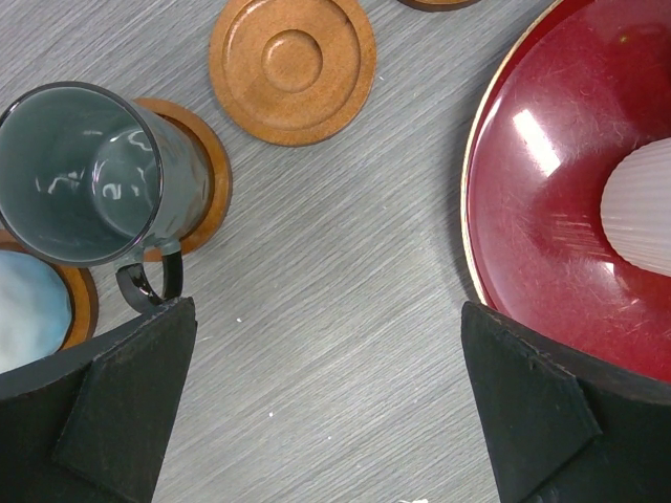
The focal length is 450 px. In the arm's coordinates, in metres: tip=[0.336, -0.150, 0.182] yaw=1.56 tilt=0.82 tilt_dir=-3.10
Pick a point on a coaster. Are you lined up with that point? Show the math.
Coaster: pixel (293, 52)
Spot straight below the gripper: (343, 267)
Error right in the image ≈ -0.033 m
Error up in the image ≈ 0.143 m
Image right, in the arm's axes = (cos(yaw), sin(yaw)) = (cos(1.56), sin(1.56)) = (0.011, 1.000)
Image up, in the arm's axes = (-sin(yaw), cos(yaw)) = (-1.000, 0.011)
Move = error right × image right + error up × image up = -0.033 × (0.011, 1.000) + 0.143 × (-1.000, 0.011) = (-0.143, -0.031) m
Goal = tip + move = (0.336, -0.150) + (-0.143, -0.031) = (0.193, -0.181) m
Length of the move = √((-0.143)² + (-0.031)²) = 0.146 m
Lined up (within 0.02 m)? 0.146 ≥ 0.02, so no
